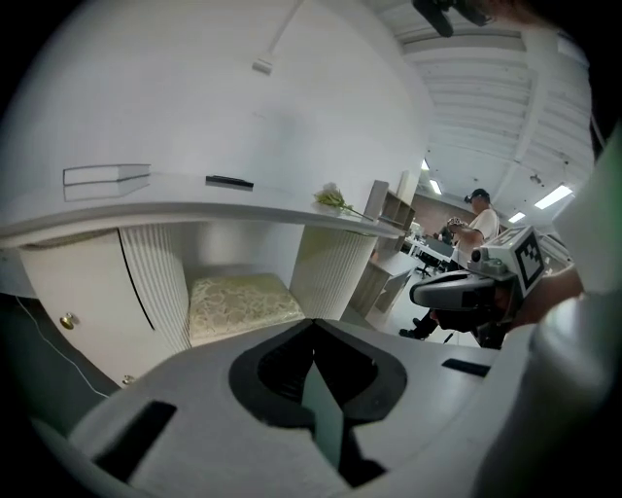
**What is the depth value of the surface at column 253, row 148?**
58.7 centimetres.

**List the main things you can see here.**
Gripper, white desk, patterned seat, cabinet door, flowers, dark pen-like object, box-like object, shelves, person, ceiling lights

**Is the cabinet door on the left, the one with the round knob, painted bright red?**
No, that door is white or cream.

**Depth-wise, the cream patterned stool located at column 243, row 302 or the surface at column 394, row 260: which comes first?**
The cream patterned stool located at column 243, row 302.

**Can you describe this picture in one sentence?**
A fisheye view past a gripper shows a white desk against a white wall with a patterned seat beneath it, and a person in a cap standing in the room on the right.

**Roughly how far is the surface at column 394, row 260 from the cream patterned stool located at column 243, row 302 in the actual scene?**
136.7 centimetres.

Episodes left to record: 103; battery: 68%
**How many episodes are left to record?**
103 episodes

